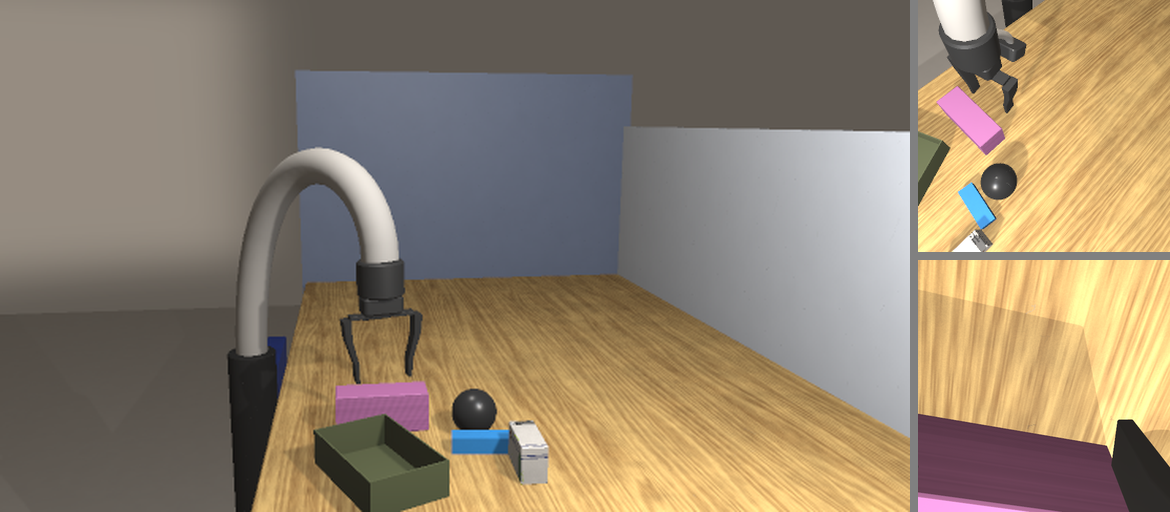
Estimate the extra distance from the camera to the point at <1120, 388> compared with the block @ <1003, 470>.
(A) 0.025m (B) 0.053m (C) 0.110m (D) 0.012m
A
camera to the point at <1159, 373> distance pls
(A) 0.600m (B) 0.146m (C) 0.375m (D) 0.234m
B
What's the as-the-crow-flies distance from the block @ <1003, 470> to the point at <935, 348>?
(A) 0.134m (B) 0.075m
B
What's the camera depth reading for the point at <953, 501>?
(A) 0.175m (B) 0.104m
B
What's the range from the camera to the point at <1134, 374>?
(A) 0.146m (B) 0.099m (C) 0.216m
A
